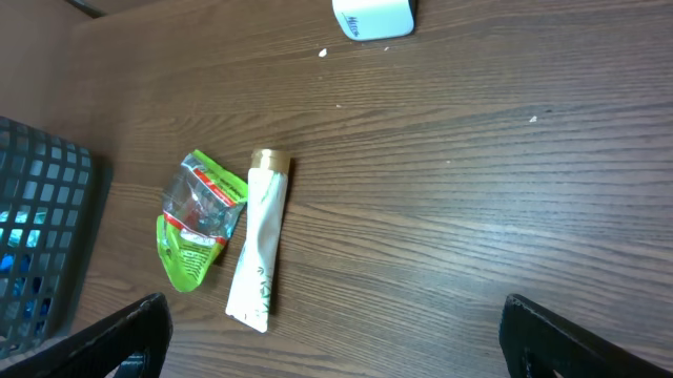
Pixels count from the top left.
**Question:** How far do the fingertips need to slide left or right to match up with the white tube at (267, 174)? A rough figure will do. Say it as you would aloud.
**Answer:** Left by eight centimetres

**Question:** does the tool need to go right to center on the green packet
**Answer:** No

